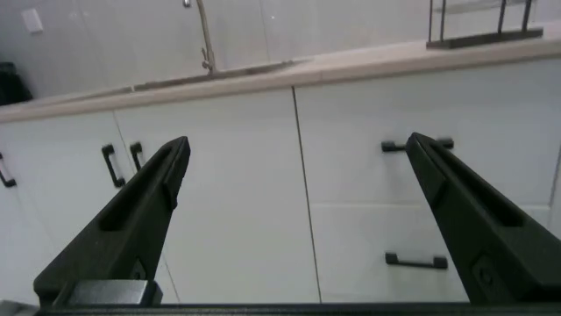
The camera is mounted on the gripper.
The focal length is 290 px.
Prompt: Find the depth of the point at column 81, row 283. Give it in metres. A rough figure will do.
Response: 0.06 metres.

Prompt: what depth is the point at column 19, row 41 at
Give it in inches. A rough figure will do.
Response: 46 inches.

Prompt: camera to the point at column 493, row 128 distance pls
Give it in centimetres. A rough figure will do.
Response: 43 centimetres.

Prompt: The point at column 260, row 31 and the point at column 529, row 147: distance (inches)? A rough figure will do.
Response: 32 inches.

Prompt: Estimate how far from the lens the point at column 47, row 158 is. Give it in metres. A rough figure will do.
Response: 0.65 metres.

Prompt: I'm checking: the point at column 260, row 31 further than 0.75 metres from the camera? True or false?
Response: True.

